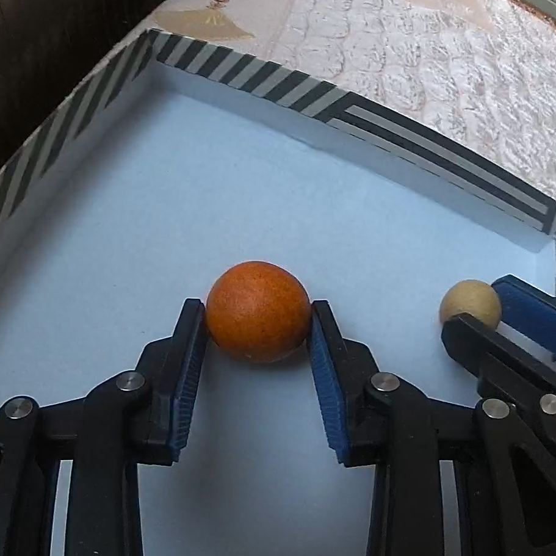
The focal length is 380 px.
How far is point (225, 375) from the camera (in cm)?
12.1
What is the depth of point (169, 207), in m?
0.151
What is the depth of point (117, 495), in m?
0.047
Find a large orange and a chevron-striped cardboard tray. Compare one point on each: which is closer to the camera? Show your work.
Large orange: at (257, 310), depth ≈ 10.1 cm
Chevron-striped cardboard tray: at (192, 158), depth ≈ 16.3 cm
Depths: 10.1 < 16.3
Closer to the camera: large orange
